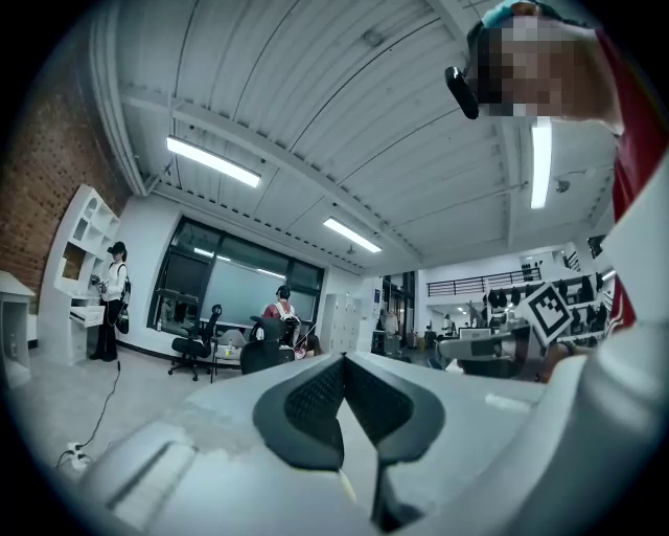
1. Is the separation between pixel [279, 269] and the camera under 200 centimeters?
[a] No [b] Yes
a
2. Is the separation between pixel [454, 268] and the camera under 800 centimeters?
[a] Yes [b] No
a
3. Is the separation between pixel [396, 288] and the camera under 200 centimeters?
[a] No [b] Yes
a
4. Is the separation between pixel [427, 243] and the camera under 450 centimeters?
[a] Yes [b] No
a
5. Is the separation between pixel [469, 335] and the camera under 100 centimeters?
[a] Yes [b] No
b
